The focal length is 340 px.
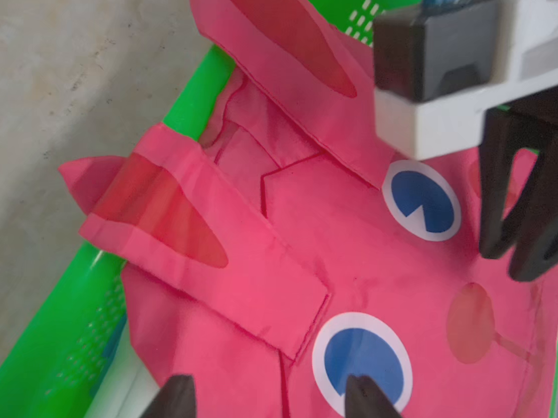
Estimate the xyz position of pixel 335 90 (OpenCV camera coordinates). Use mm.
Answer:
(31, -62, 186)

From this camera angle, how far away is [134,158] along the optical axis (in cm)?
13.7

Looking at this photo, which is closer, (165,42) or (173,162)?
(173,162)

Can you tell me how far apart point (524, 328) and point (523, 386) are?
29 mm

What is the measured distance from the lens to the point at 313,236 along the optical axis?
18.4 cm

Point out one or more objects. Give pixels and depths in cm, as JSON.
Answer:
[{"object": "basket", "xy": [37, 386], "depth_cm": 13.4}, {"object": "raincoat", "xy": [341, 250], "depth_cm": 18.7}]

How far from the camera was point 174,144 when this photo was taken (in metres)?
0.140

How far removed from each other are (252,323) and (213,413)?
3.7 cm

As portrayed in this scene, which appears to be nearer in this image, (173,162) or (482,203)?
(173,162)

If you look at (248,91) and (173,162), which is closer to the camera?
(173,162)

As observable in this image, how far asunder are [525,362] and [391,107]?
0.170 meters

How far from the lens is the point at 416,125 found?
108mm

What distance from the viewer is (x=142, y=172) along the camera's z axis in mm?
136

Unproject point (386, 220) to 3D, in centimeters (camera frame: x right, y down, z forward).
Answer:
(6.2, 0.6, 20.0)

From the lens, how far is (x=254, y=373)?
15.4cm

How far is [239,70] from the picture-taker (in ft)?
0.568

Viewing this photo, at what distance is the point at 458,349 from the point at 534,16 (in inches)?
6.11

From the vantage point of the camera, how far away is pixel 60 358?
139 millimetres
